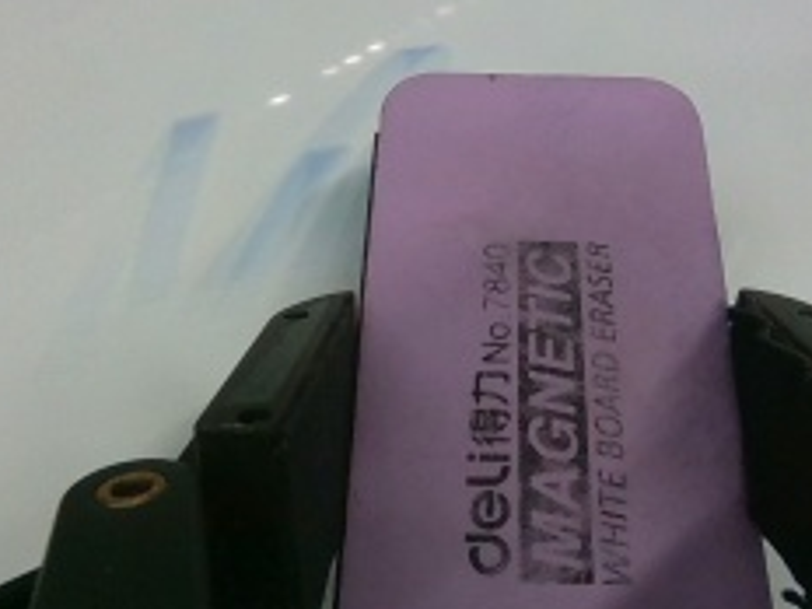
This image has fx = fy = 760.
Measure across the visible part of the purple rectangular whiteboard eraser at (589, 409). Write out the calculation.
Actual span: about 4.4 cm
Opposite edges: (358, 409), (736, 409)
Span in pixels = 736 - 358 = 378 px
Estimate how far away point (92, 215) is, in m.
0.146
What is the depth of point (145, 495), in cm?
6.5
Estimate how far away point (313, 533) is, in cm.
7.5
